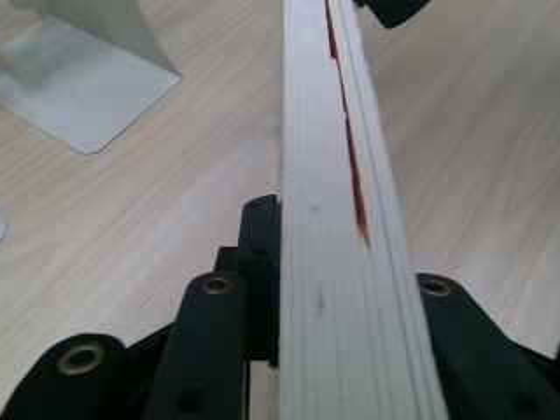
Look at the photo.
Measured from the camera, the closer of the spot at pixel <550, 144> and the spot at pixel <48, 377> is the spot at pixel <48, 377>.
Depth-wise, the spot at pixel <111, 202> exceeds the spot at pixel <434, 350> by 14.0 centimeters.
In the depth comparison of the spot at pixel <391, 93> and the spot at pixel <79, 265>, the closer one is the spot at pixel <79, 265>.
The distance from the camera to the spot at pixel <343, 58> comes out to 11.5 centimeters.
Going straight from the spot at pixel <343, 58> to the spot at pixel <550, 144> covers 18.9 centimeters.
